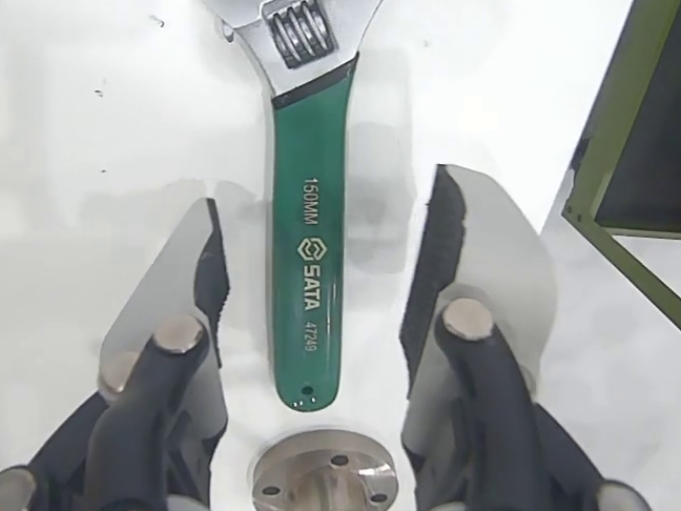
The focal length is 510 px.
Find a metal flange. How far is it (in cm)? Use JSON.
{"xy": [322, 485], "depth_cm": 17.4}
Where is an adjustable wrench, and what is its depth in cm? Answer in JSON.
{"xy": [304, 21], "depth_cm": 10.5}
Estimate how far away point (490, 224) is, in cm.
10.2
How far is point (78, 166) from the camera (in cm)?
12.6
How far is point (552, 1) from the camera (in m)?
0.113
